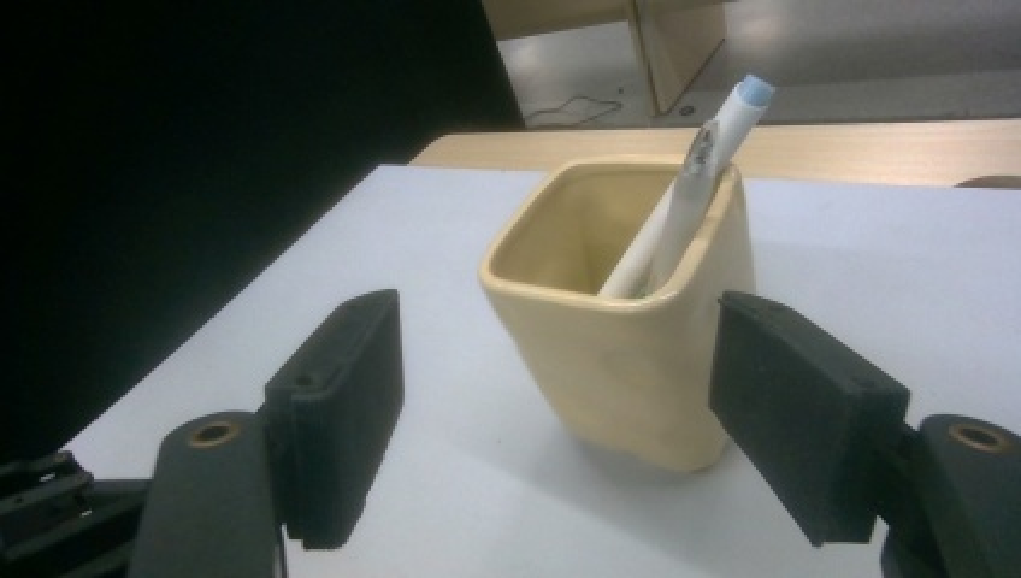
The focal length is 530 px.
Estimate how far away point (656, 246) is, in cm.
19.8
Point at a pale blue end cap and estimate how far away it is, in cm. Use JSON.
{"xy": [757, 90], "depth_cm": 16.9}
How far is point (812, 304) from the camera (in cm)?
26.8
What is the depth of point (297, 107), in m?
1.236
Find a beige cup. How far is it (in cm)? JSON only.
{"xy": [615, 352], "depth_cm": 17.6}
